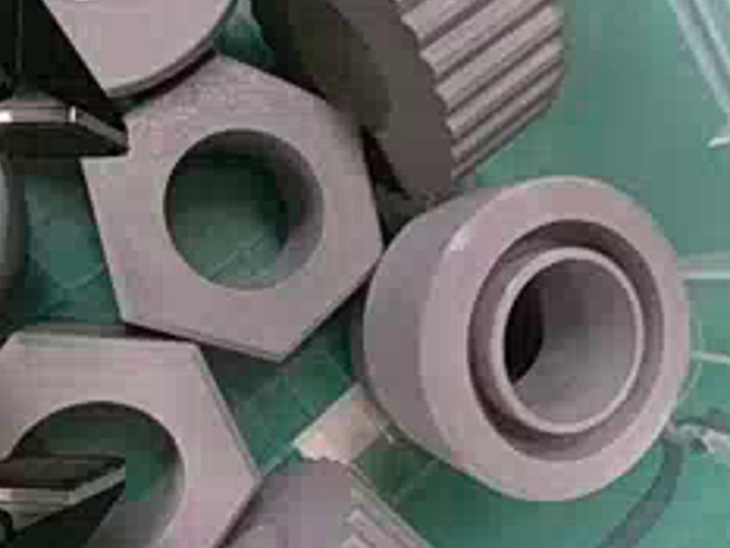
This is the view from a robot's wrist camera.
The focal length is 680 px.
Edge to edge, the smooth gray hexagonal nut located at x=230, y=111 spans 0.08 meters.
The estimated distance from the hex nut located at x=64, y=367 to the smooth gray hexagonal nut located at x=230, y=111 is 0.09 meters.
